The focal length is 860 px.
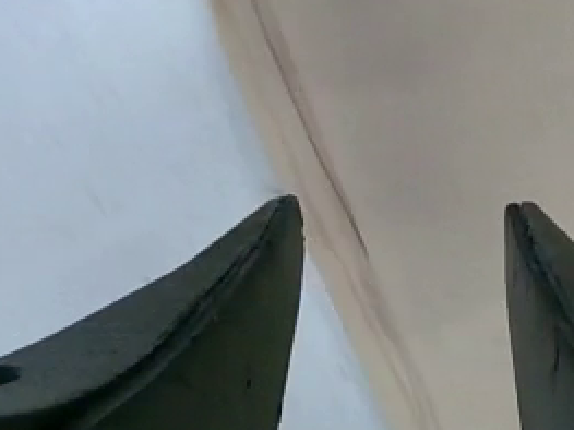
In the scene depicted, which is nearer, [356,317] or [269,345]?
[269,345]

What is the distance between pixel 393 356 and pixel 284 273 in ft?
0.523

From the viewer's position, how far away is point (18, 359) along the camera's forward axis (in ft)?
0.289

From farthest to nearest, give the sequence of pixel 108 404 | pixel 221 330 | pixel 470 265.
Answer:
1. pixel 470 265
2. pixel 221 330
3. pixel 108 404

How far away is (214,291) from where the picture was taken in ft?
0.341

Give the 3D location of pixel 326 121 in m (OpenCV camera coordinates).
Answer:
(0.012, -0.029, 0.264)

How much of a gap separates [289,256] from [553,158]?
0.147 metres

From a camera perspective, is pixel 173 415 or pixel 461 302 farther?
pixel 461 302

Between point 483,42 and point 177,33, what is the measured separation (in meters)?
0.091

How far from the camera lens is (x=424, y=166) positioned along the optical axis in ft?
0.871

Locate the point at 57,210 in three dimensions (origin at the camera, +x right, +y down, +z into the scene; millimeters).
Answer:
(-70, -2, 283)

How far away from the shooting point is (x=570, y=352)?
83 millimetres

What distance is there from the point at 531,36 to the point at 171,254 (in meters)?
0.132

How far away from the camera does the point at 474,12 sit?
24.7cm

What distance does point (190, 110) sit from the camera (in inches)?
10.53

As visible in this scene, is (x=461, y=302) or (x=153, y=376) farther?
(x=461, y=302)

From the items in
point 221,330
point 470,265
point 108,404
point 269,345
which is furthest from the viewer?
point 470,265

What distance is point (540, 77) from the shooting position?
25.2cm

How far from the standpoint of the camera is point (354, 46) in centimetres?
25.5

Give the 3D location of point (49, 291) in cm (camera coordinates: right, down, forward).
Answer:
(-7.4, 2.3, 29.3)

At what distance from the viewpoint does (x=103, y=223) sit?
11.15 inches

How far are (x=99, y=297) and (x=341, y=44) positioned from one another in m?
0.113

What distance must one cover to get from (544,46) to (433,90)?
0.036 m
